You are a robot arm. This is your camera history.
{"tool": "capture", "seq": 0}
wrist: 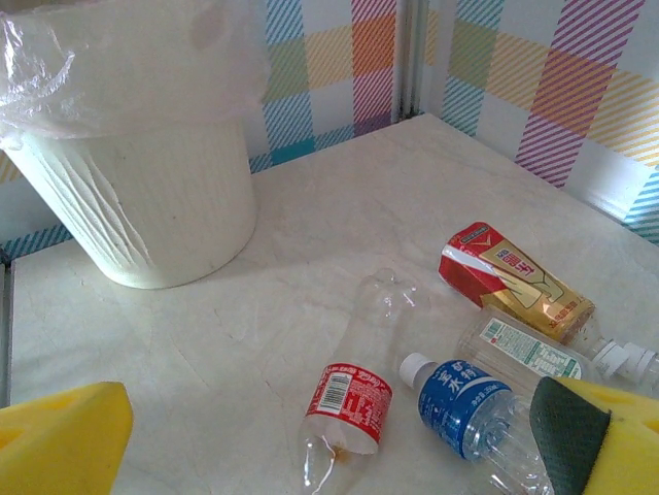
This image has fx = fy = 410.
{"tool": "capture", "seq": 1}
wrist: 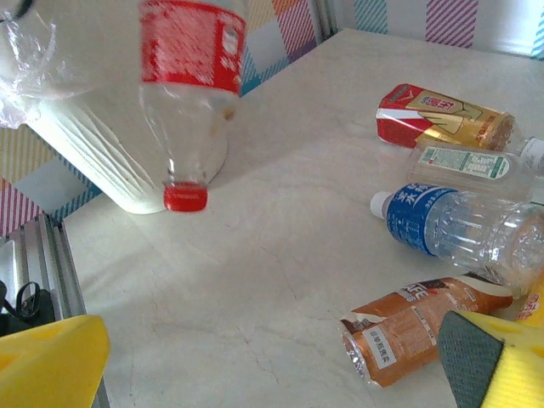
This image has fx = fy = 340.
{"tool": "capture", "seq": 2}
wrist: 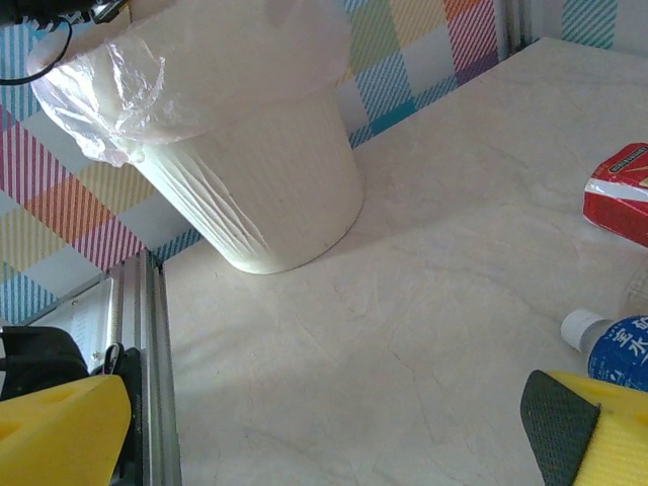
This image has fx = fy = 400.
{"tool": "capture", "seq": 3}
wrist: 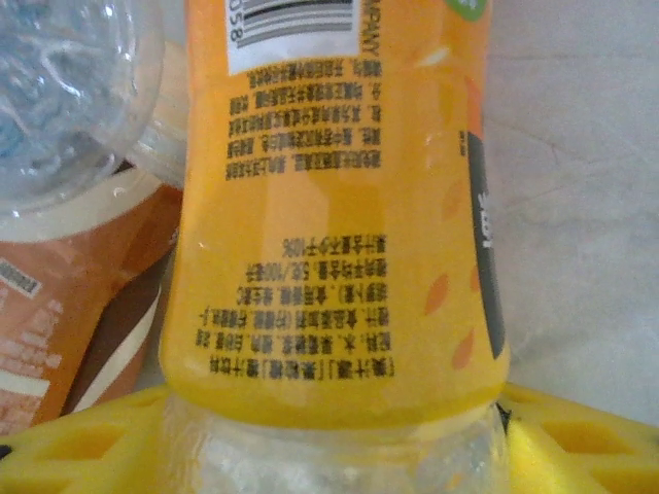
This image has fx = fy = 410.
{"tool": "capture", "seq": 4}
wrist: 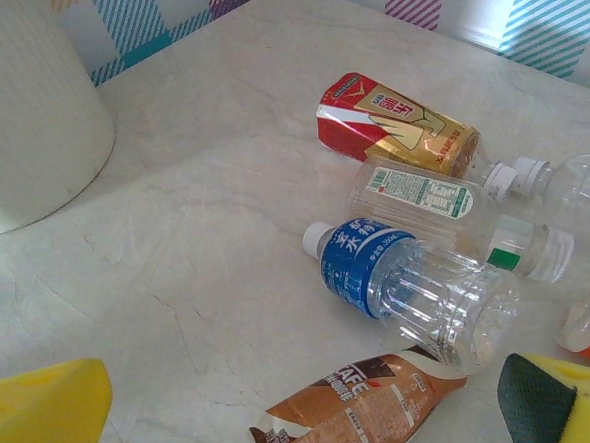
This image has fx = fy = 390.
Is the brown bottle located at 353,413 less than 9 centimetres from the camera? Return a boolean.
false
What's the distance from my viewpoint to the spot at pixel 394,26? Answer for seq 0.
I'd estimate 69 centimetres.
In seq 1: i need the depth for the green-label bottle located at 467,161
Depth: 32 centimetres.
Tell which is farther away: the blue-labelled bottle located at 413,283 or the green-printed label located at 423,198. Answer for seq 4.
The green-printed label, I'd say.
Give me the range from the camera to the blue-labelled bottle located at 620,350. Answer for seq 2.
Maybe 24 centimetres.
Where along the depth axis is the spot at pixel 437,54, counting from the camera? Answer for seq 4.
Roughly 49 centimetres from the viewpoint.
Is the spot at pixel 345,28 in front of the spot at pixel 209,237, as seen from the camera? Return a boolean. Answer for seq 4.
false
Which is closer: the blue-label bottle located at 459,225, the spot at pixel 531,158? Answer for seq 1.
The blue-label bottle located at 459,225 is closest.
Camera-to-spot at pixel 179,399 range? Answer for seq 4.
The depth is 28 centimetres.
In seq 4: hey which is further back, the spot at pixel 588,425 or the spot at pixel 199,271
The more distant is the spot at pixel 199,271.
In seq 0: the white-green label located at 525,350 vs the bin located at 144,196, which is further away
The bin lies farther out.
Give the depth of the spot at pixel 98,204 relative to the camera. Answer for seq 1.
59 centimetres, roughly.
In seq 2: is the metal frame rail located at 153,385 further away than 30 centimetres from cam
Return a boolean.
true
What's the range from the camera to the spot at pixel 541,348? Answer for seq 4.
Around 27 centimetres.
